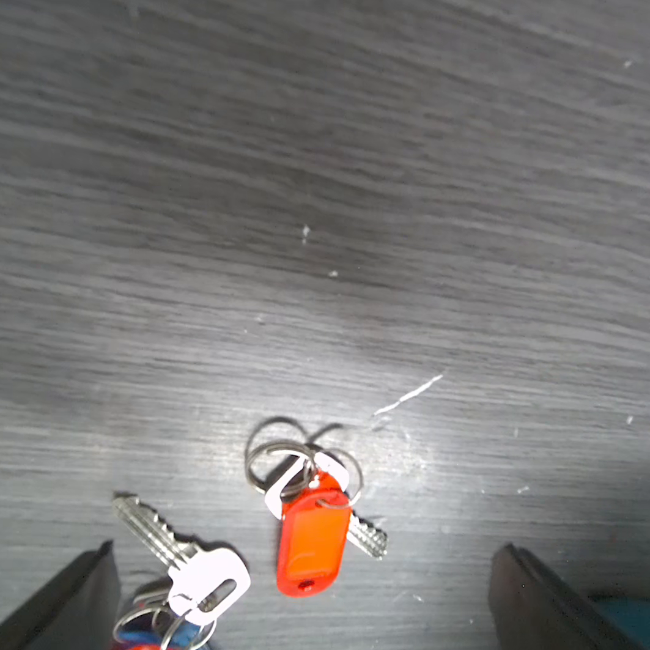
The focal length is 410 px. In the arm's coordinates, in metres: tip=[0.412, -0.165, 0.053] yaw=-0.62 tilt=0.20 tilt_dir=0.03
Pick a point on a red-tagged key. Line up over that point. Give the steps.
Red-tagged key: pixel (311, 542)
Where the gripper would land: (276, 482)
Offset right in the image ≈ 0.010 m
Offset up in the image ≈ -0.020 m
Image right, in the arm's axes = (cos(yaw), sin(yaw)) = (cos(-0.62), sin(-0.62)) = (0.814, -0.581)
Image up, in the arm's axes = (-sin(yaw), cos(yaw)) = (0.581, 0.814)
Move = offset right × image right + offset up × image up = 0.010 × (0.814, -0.581) + (-0.020) × (0.581, 0.814) = (-0.003, -0.022) m
Target = tip + move = (0.412, -0.165) + (-0.003, -0.022) = (0.409, -0.187) m
Distance to move = √((-0.003)² + (-0.022)²) = 0.022 m
Already lined up (within 0.02 m)? 0.022 ≥ 0.02, so no
